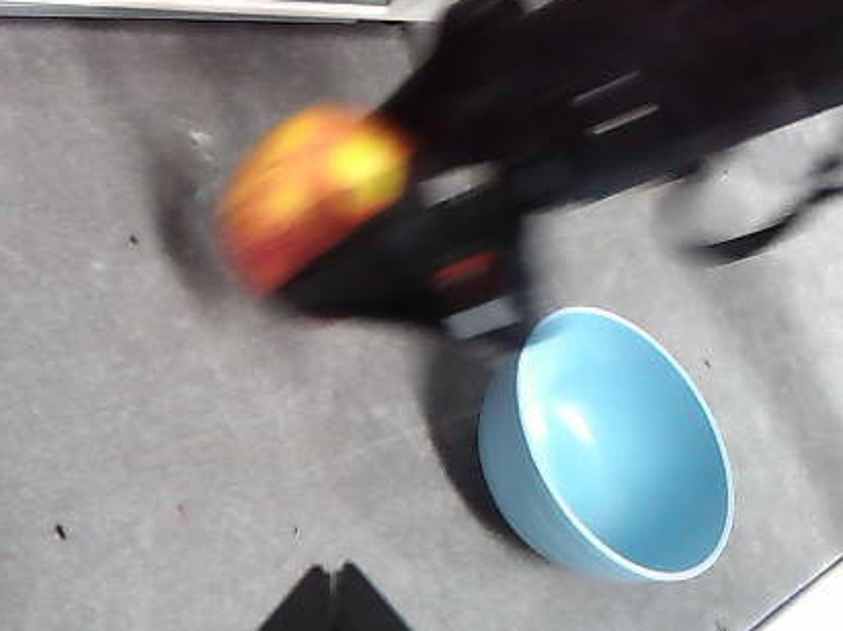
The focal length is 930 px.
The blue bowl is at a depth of 453 millimetres.
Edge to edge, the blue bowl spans 117 millimetres.
